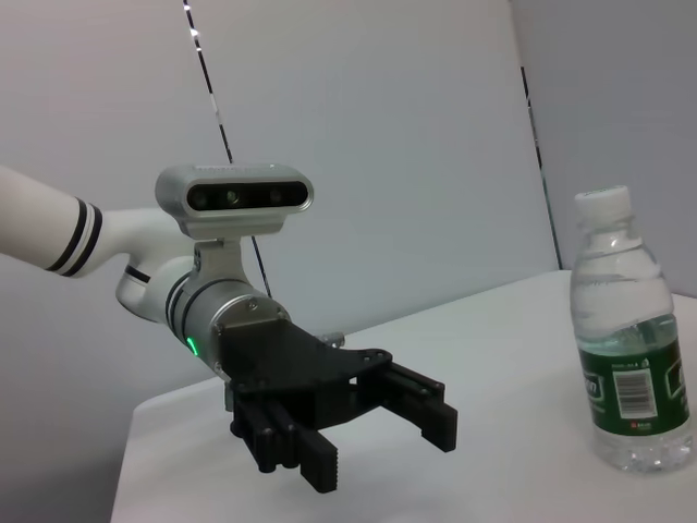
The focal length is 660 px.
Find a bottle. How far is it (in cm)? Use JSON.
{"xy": [632, 348], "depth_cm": 40.0}
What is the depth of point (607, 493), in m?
0.415
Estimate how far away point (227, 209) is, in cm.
38.2
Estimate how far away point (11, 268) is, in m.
0.767
